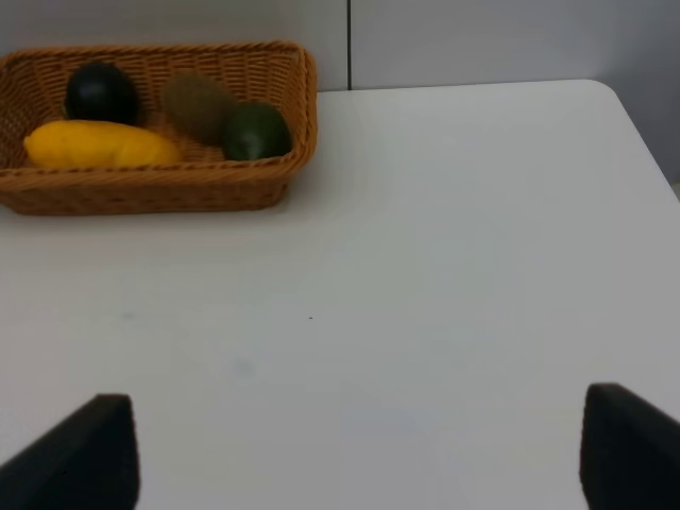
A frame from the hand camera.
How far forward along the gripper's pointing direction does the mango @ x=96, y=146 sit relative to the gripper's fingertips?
15.2 inches
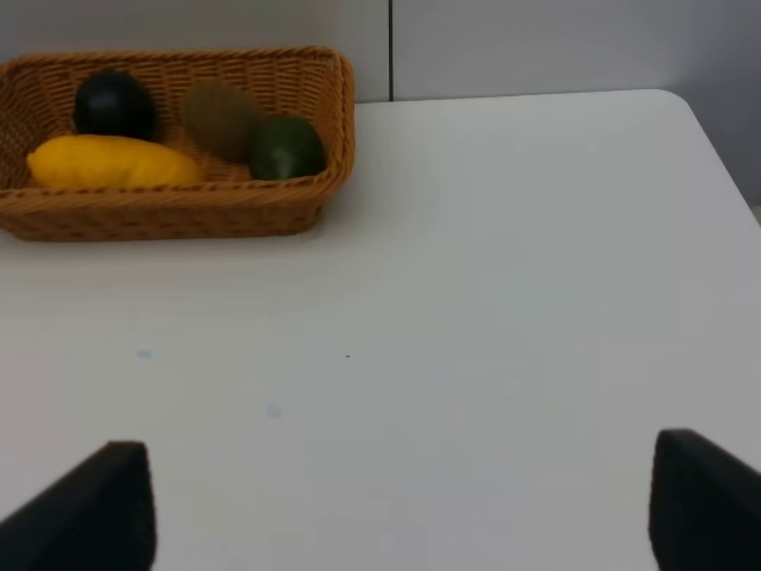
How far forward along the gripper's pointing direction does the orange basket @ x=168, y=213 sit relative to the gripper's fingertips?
14.3 inches
